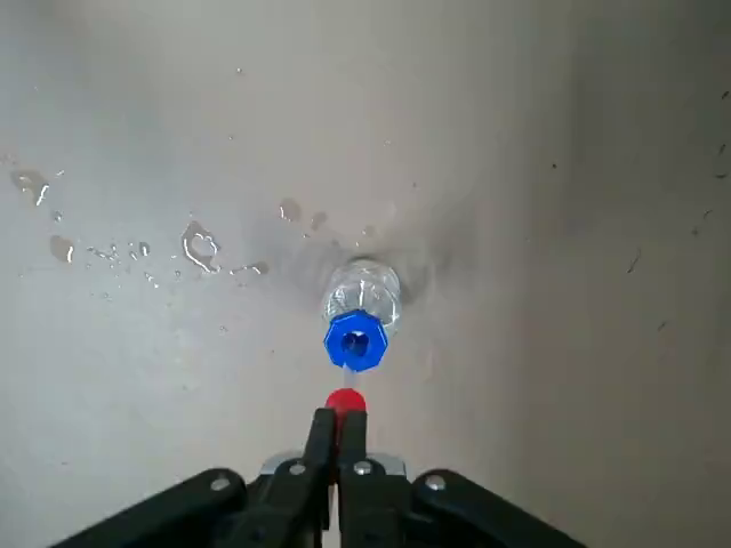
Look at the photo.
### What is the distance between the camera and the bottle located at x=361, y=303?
10.6 inches.

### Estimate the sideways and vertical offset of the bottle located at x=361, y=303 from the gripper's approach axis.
0.2 inches right and 1.0 inches up.

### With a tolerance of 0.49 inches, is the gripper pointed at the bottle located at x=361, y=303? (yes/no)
No.

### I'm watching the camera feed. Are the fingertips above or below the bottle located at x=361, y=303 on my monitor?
Below.

